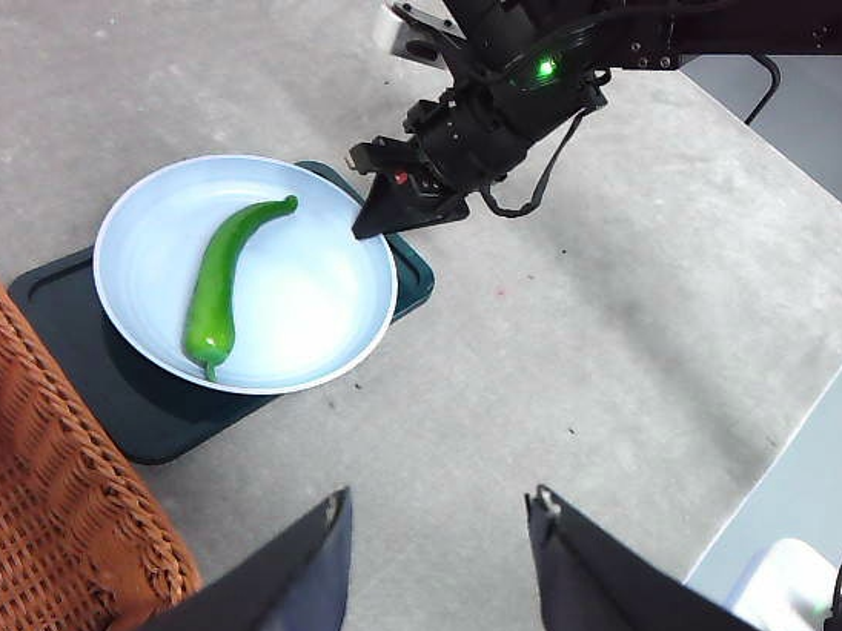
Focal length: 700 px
Euclidean distance, fingertips → the plate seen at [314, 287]? Measure in cm.
=> Approx. 41.6 centimetres
How much does the wrist need to advance for the fingertips to be even with the green pepper seen at [208, 336]? Measure in cm.
=> Approx. 31.3 centimetres
Based on this wrist cam shot, is the green pepper seen at [208, 336] left of where the TCP is now? Return a boolean.
=> True
